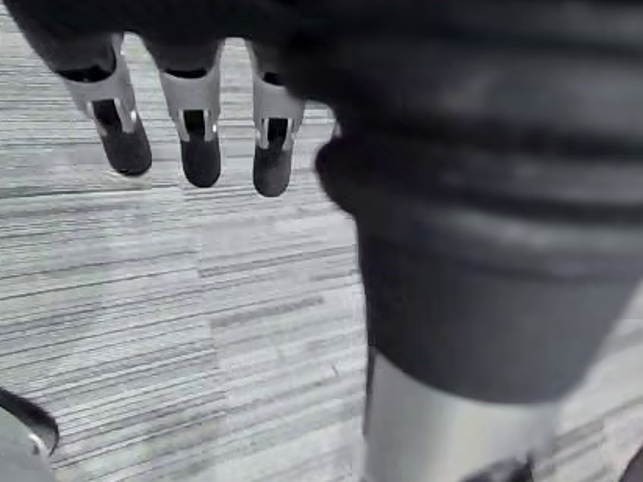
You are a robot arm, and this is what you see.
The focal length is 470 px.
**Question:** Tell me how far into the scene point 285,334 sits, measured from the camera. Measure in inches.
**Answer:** 26.7 in

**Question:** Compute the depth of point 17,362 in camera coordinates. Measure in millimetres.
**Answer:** 502 mm

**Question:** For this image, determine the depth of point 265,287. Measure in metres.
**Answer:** 0.681 m

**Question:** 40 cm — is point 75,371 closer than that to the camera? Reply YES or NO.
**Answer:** NO

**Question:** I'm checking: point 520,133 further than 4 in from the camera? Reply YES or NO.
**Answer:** NO

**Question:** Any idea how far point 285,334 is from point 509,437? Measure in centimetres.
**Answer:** 61.6 cm

